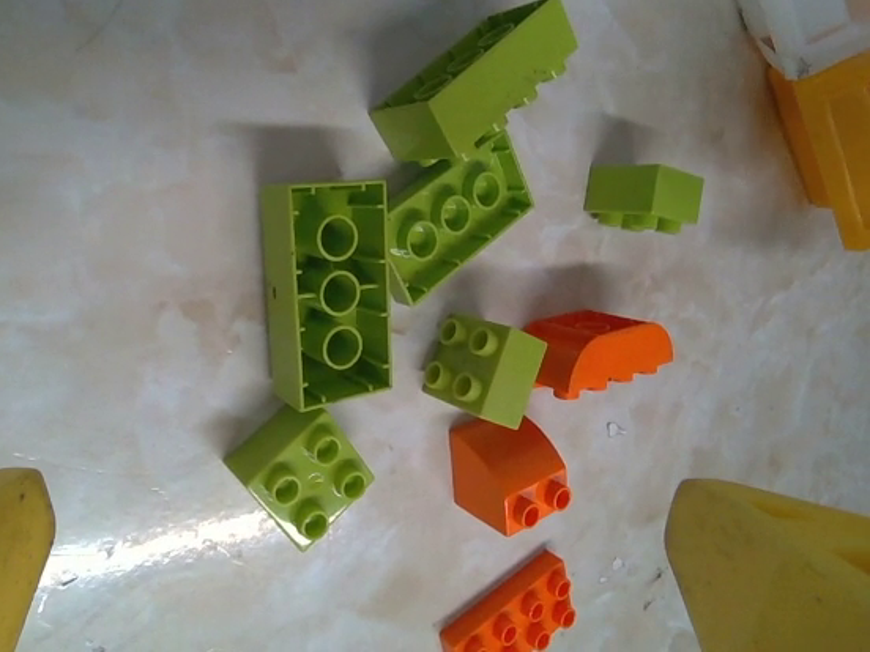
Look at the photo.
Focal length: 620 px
Out of the small green lego at 651,196 and the long green brick at 325,230, which is farther from where the gripper's fingertips are? Answer: the small green lego
Vertically in the frame, which direction is the long green brick at 325,230 from the small green brick at 300,466: down or up? Answer: up
Which side of the image would the small green lego at 651,196 move toward on its way to the small green brick at 300,466, the left or the right? Answer: left
Would going 5 centimeters forward take the gripper's fingertips beyond the small green brick at 300,466? Answer yes or no. Answer: no
